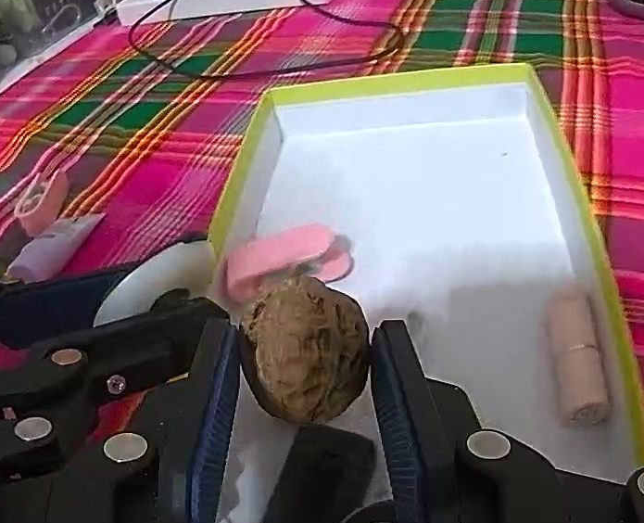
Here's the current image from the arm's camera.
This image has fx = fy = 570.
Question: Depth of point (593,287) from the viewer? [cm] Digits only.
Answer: 19.2

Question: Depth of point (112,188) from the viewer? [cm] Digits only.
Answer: 33.6

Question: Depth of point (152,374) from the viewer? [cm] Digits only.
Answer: 13.3

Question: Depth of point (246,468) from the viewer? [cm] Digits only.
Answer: 19.0

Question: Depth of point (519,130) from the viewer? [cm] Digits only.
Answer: 29.2

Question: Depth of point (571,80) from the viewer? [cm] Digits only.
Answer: 32.4

